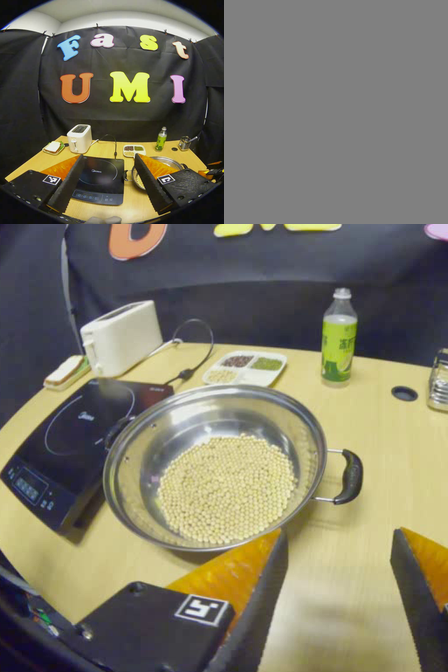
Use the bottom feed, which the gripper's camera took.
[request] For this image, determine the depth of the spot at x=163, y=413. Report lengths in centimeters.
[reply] 41.8 cm
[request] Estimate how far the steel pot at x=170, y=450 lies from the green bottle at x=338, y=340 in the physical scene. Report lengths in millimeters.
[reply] 351 mm
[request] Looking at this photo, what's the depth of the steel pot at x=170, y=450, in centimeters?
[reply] 41.1 cm
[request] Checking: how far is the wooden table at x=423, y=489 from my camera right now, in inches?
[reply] 11.6 in
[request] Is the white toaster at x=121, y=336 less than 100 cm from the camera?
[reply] yes
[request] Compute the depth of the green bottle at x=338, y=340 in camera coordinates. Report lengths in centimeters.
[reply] 42.8 cm
